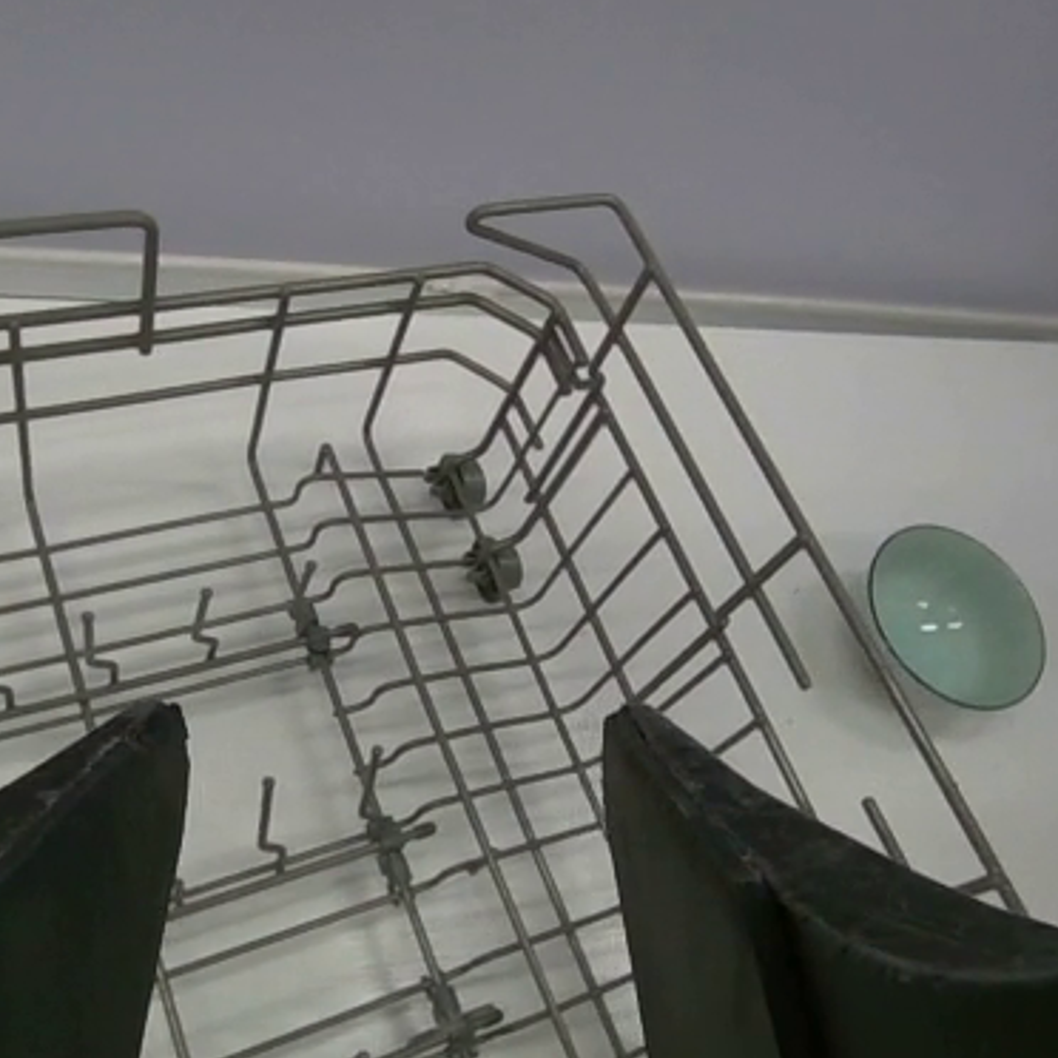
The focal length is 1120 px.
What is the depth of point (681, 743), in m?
0.12
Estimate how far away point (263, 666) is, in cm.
52.3
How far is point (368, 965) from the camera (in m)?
0.48
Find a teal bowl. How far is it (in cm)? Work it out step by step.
Location: (954, 610)
Endpoints: (883, 543), (1030, 690)
Size in pixels = sqrt((1030 - 883)^2 + (690 - 543)^2) = 208 px
True size: about 11.2 cm
Depth = focal length * true size / size in pixels = 1120 * 11.2 / 208 = 60.3 cm
